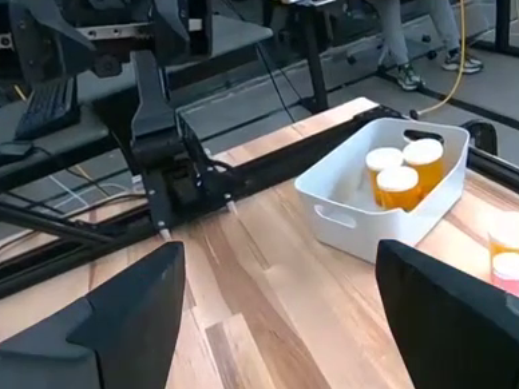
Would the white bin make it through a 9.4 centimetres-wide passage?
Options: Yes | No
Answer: No
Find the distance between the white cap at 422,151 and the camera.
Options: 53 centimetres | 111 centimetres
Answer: 53 centimetres
